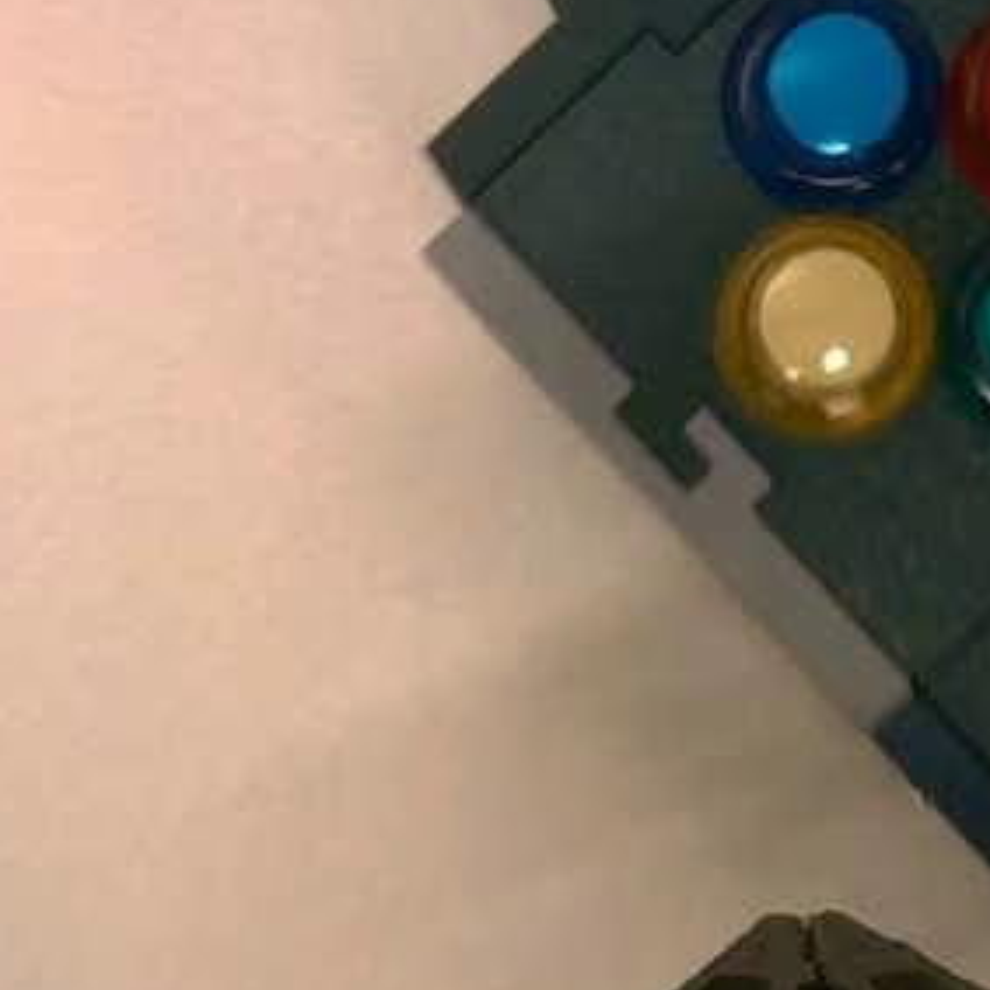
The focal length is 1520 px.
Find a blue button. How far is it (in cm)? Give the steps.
Pixel: (841, 68)
Endpoints: (837, 12), (837, 155)
Apparent size = 155 - 12 = 143 px
Physical size ~ 2.0 cm
Distance from the camera = focal length * physical size / apparent size = 1520 * 2.0 / 143 = 21.3 cm
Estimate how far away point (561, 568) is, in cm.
26.4
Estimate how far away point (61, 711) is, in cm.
26.8
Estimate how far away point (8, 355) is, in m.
0.264
